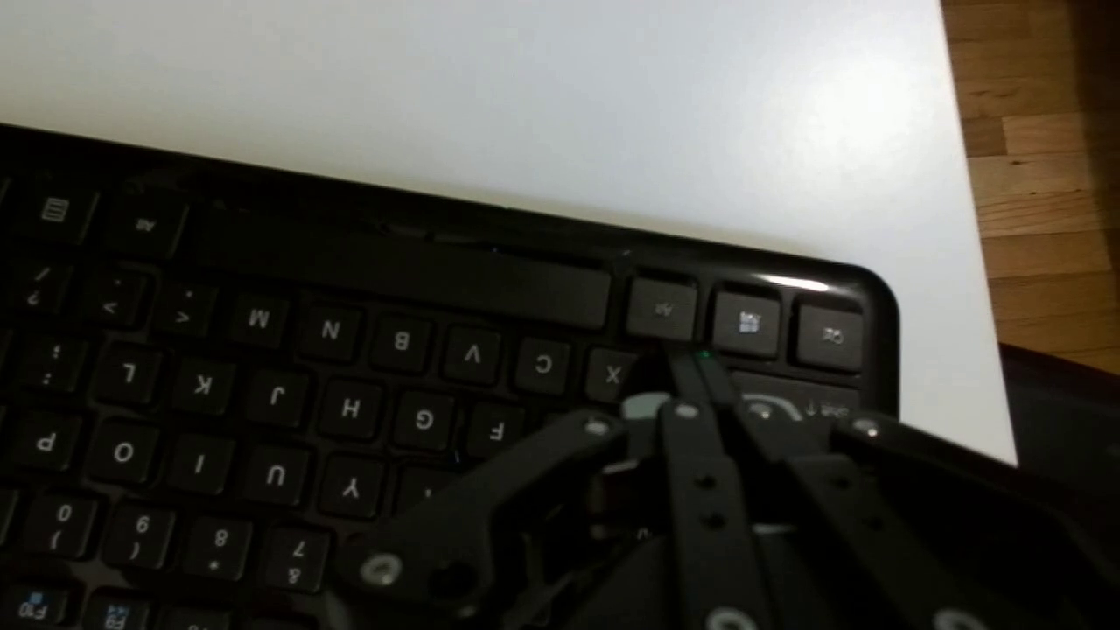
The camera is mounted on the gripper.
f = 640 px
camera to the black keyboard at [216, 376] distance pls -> I'd estimate 0.165 m.
